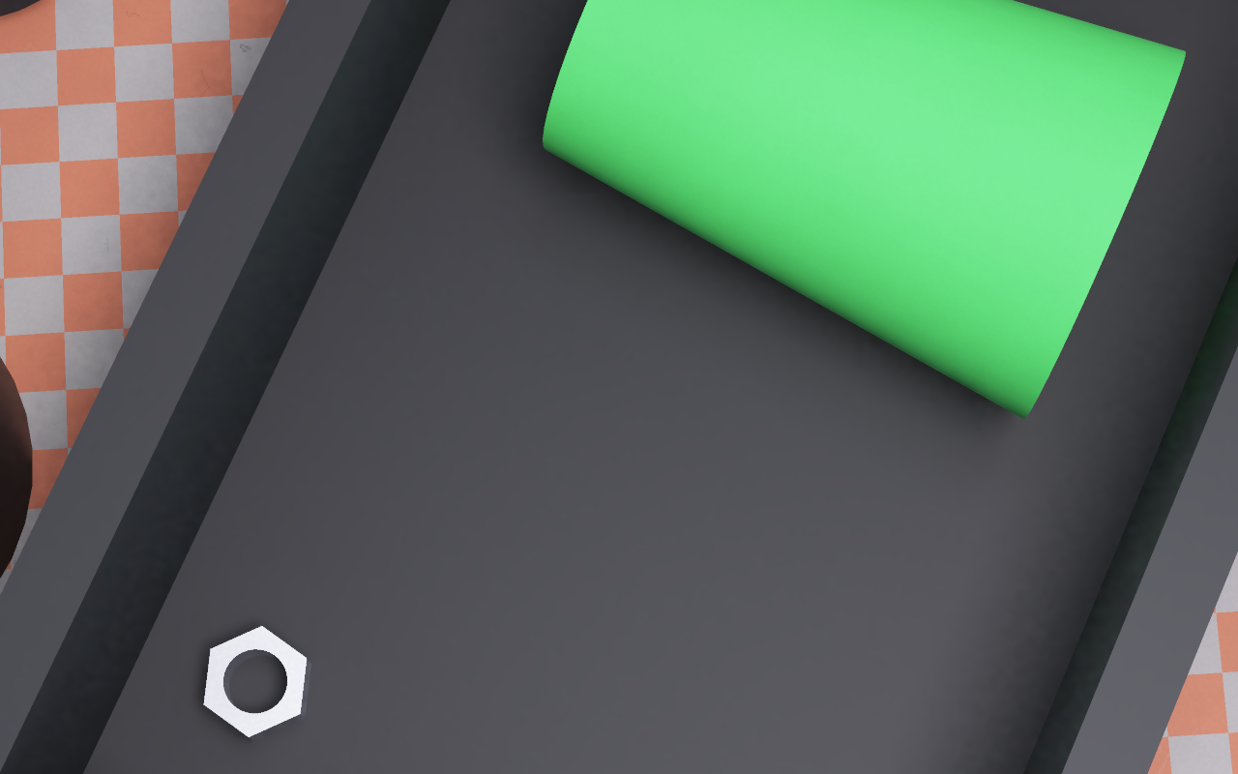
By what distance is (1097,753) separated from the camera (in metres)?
0.553

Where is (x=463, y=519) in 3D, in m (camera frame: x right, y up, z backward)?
(-0.032, -0.027, -0.635)

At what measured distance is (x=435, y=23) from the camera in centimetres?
65.2

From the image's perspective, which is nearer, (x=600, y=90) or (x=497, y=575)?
(x=600, y=90)

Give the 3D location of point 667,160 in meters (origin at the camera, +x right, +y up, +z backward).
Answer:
(0.009, 0.043, -0.592)

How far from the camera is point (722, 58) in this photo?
58.3 centimetres

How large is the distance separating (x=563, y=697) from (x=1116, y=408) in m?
0.128

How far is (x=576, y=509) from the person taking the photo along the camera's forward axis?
2.083 ft

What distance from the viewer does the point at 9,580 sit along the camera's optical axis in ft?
1.835

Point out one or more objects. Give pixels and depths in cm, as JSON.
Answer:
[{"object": "cup", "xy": [880, 157], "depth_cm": 57.7}]

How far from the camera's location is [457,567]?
633 millimetres

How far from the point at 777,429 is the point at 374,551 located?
8.6cm

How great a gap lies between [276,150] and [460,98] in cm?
8.4

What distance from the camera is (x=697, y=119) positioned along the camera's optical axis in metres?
0.586

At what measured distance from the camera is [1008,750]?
0.625 meters

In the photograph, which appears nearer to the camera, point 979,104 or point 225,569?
point 979,104

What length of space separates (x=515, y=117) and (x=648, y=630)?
11.1 cm
